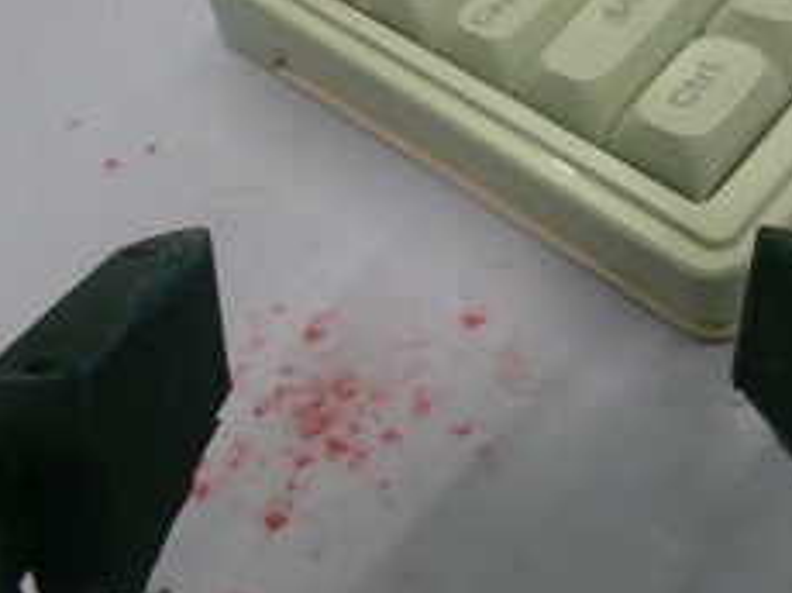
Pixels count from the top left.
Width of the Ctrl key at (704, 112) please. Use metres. 0.023
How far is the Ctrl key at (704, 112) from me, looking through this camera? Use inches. 4.2
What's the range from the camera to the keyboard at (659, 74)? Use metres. 0.117
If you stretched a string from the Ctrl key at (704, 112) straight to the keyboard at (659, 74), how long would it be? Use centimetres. 1.4
